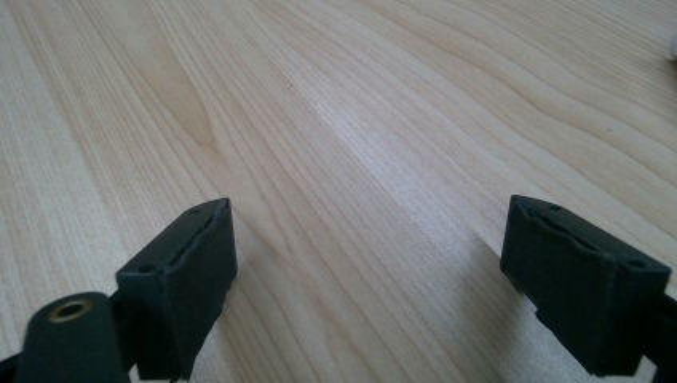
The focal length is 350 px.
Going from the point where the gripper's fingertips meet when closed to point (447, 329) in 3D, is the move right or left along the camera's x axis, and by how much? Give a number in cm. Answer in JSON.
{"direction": "right", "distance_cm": 2.0}

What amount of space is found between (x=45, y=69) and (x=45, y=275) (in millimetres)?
93

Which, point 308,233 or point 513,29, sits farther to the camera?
point 513,29

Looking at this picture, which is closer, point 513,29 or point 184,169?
point 184,169

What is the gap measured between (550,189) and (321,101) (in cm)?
8.5

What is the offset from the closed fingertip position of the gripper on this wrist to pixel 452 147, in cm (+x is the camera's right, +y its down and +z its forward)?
(3.1, -2.2, 0.9)

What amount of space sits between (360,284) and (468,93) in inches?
3.38

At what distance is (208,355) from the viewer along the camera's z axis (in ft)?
0.294

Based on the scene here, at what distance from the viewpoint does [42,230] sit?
4.21 inches

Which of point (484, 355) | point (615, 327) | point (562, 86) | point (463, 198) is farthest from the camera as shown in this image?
point (562, 86)

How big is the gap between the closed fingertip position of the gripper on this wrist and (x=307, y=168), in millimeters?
24

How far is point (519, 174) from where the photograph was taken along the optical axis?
4.55 inches

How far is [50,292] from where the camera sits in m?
0.098

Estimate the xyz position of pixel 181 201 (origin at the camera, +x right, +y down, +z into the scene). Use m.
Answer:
(-0.050, 0.003, 0.111)

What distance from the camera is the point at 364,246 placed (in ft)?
0.340

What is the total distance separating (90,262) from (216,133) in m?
0.056

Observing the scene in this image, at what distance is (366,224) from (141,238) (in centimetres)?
6.9

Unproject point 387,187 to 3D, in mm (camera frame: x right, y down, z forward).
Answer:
(16, -1, 114)

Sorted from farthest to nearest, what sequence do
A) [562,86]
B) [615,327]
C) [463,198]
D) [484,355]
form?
[562,86]
[463,198]
[484,355]
[615,327]

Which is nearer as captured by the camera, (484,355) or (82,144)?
(484,355)

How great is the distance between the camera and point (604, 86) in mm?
135

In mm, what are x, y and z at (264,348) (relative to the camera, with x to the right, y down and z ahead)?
(-19, 41, 90)

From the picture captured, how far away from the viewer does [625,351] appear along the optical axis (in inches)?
2.38

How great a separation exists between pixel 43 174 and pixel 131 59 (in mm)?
58

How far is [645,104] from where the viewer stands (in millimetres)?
131

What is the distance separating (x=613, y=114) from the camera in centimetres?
12.9

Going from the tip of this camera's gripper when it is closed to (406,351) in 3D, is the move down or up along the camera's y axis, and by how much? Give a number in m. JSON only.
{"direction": "down", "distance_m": 0.035}
